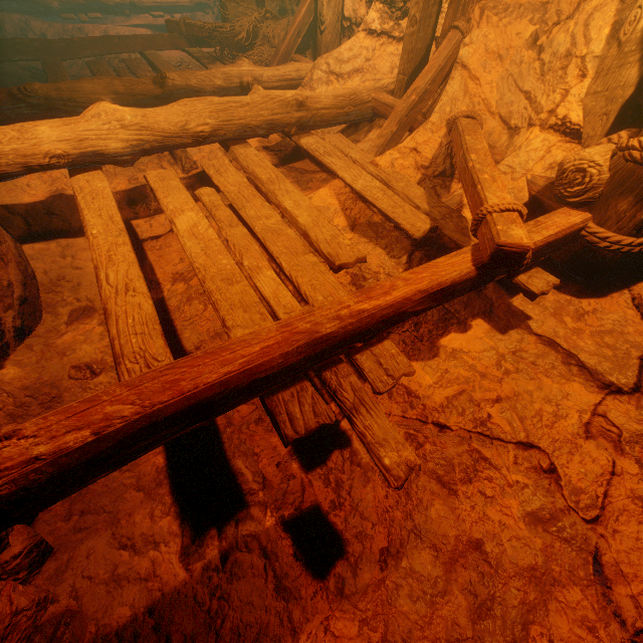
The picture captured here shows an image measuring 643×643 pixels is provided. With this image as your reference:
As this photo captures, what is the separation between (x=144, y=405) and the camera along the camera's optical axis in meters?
1.16

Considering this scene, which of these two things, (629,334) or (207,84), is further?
(207,84)

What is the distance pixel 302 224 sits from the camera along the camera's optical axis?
2.36 meters

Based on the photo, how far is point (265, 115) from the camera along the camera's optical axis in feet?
10.2

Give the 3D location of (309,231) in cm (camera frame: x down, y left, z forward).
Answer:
(-64, 8, 230)

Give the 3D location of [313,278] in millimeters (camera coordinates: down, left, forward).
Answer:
(-267, 47, 2010)

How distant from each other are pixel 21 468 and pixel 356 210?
279 cm

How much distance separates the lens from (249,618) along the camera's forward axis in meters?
1.36

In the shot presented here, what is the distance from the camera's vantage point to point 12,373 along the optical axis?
2127mm

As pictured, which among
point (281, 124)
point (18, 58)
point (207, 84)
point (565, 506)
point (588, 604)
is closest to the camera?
point (588, 604)

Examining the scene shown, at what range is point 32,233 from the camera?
293cm

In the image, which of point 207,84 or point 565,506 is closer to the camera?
point 565,506

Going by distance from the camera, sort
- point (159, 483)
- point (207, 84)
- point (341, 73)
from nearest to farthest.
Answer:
1. point (159, 483)
2. point (207, 84)
3. point (341, 73)

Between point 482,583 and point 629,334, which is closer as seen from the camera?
point 482,583

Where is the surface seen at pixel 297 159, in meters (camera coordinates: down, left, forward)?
(-1.87, 0.27, 3.71)

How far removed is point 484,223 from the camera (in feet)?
5.97

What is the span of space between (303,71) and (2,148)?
3.31 m

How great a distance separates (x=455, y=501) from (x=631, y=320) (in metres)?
1.88

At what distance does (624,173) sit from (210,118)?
3106 millimetres

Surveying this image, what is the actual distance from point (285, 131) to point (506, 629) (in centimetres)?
394

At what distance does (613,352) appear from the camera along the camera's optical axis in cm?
210

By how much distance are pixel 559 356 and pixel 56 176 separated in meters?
4.71

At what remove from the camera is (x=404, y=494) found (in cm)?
170
